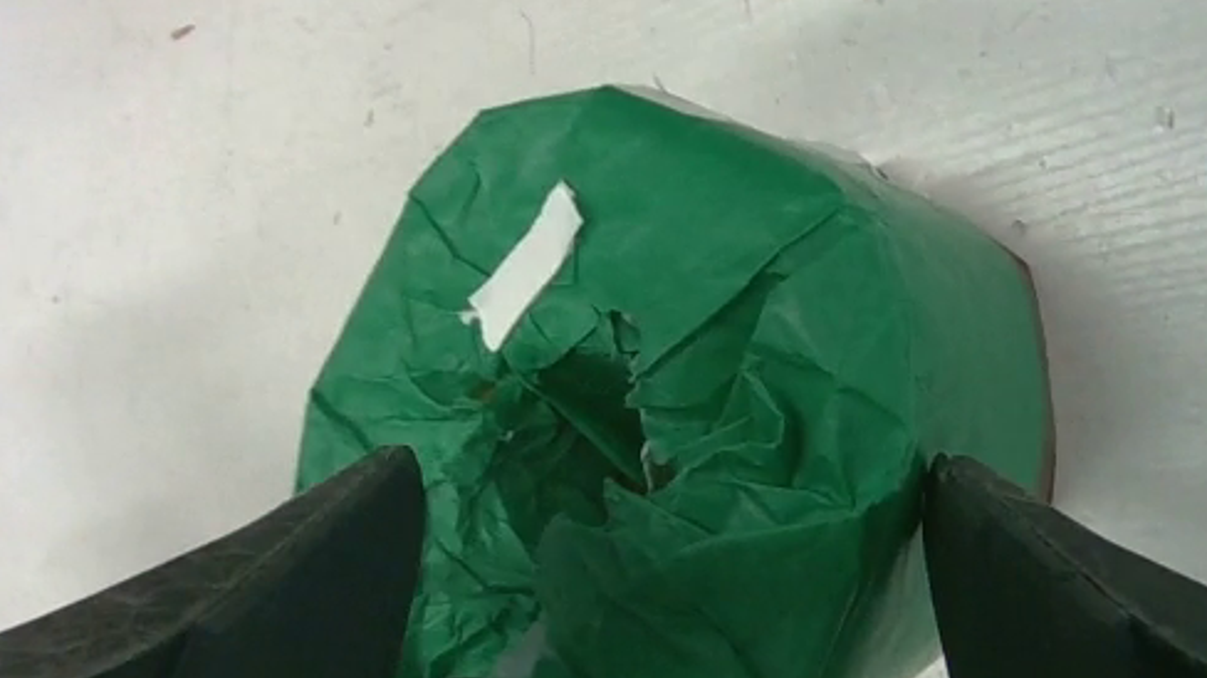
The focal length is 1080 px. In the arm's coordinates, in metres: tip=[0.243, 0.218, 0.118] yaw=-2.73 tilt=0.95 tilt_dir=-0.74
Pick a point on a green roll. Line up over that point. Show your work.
Green roll: at (681, 332)
Going straight down, the gripper lands at: (670, 473)
Error right in the picture ~ 0.004 m
Error up in the picture ~ 0.020 m
Picture right, in the arm's axes = (cos(yaw), sin(yaw)) = (cos(-2.73), sin(-2.73)) = (-0.916, -0.400)
Picture up, in the arm's axes = (-sin(yaw), cos(yaw)) = (0.400, -0.916)
Move = error right * picture right + error up * picture up = 0.004 * (-0.916, -0.400) + 0.020 * (0.400, -0.916) = (0.004, -0.020) m
Goal = tip + move = (0.243, 0.218) + (0.004, -0.020) = (0.247, 0.198) m
Distance to move = sqrt(0.004**2 + (-0.020)**2) = 0.02040 m
Lined up already (within 0.02 m)? 0.02040 >= 0.02, so no
